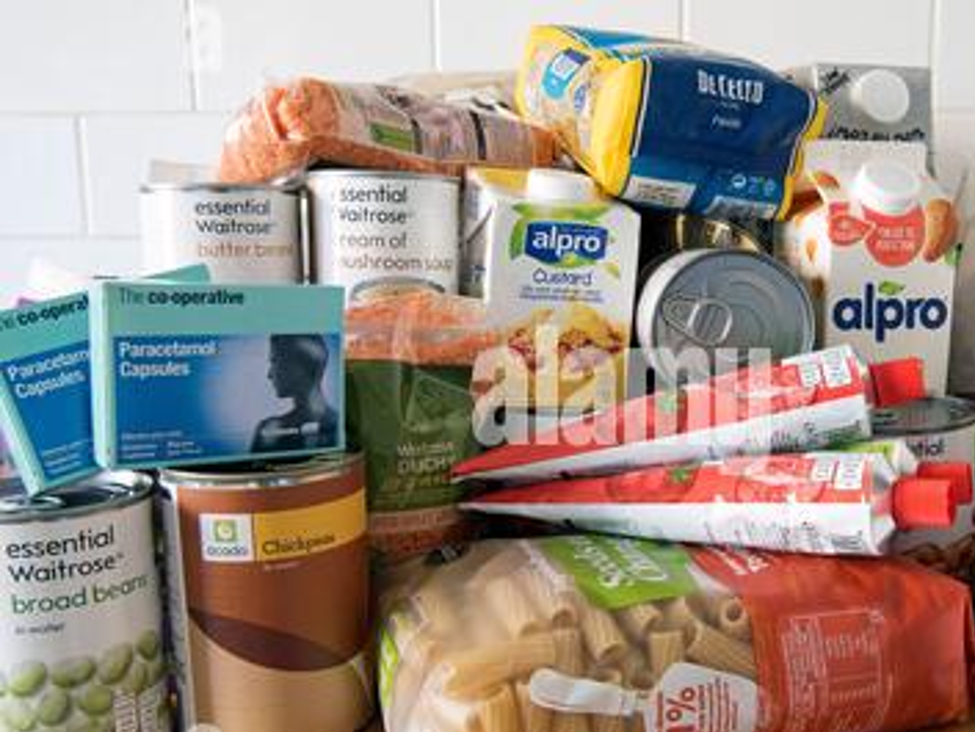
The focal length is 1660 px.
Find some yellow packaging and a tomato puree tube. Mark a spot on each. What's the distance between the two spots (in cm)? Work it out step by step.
Yellow packaging: pixel (669, 120), depth ≈ 69.8 cm
Tomato puree tube: pixel (747, 501), depth ≈ 64.4 cm
Gap across the image ≈ 16.1 cm
Depth gap = 69.8 − 64.4 = 5.4 cm
Total distance = √(gap across the image² + depth gap²) = √(16.1² + 5.4²) = 17.0 cm
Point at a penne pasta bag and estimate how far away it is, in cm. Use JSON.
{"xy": [655, 664], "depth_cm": 59.9}
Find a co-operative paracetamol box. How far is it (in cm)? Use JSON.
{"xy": [216, 371], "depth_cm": 59.3}
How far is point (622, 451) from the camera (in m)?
0.681
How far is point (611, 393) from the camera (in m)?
0.712
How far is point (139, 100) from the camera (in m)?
0.959
